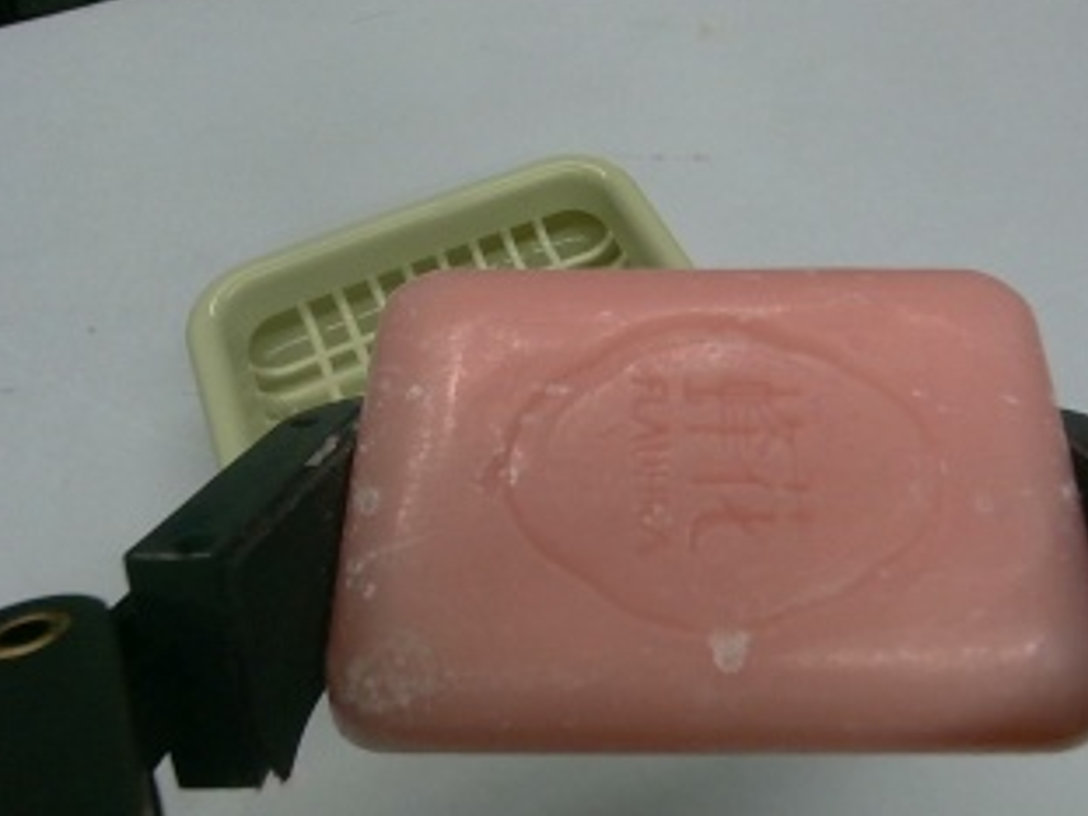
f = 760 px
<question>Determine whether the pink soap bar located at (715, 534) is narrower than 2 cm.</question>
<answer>no</answer>
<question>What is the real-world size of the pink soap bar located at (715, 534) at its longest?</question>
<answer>about 7.1 cm</answer>
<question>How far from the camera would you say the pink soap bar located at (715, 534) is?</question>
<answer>about 7.2 cm</answer>
